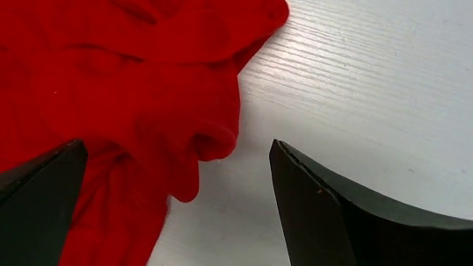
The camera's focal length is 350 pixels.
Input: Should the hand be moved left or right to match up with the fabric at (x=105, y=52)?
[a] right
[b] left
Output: b
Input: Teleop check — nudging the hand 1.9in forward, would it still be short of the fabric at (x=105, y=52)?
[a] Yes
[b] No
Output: a
